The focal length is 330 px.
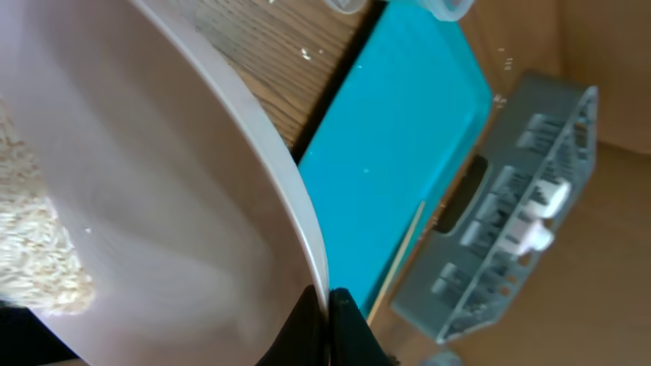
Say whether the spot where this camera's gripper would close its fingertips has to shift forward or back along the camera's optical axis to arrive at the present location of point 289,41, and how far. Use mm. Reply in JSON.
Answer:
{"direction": "forward", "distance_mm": 154}

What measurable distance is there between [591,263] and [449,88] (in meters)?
0.834

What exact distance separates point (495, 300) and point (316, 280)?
3.033 ft

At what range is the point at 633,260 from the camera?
0.867 meters

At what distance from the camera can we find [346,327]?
6.7cm

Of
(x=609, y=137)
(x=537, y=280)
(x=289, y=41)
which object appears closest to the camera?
(x=289, y=41)

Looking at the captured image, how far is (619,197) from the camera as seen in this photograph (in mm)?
903

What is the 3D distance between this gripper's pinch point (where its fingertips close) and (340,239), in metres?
0.308

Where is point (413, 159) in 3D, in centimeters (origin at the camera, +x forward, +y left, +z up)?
(43.7, -11.4, 3.3)

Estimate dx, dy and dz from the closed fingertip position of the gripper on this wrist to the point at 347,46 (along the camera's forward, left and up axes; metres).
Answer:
(0.193, -0.018, 0.154)

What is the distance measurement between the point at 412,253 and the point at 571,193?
0.606 m

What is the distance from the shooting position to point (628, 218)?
2.909ft

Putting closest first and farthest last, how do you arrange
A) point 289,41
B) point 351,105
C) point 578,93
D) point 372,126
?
point 289,41, point 351,105, point 372,126, point 578,93

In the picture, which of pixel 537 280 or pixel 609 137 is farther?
pixel 537 280

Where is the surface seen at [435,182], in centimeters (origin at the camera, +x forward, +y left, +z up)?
(51.0, -16.8, 0.3)

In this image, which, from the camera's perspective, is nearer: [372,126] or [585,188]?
[372,126]

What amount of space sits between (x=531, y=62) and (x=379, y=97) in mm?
390

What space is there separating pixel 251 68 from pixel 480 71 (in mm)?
325

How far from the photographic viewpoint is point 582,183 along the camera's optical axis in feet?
2.852

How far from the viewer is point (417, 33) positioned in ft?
1.107

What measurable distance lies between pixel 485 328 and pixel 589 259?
35.5cm

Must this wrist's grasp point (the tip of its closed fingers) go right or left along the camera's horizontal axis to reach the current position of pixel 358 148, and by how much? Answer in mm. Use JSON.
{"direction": "right", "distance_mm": 34}

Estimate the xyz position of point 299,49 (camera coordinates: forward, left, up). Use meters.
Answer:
(0.259, 0.022, 0.106)

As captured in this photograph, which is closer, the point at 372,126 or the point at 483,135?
the point at 372,126

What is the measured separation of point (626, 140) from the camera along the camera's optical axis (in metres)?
0.848

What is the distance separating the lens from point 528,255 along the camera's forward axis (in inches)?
34.56

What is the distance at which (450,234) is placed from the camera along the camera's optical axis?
0.575m
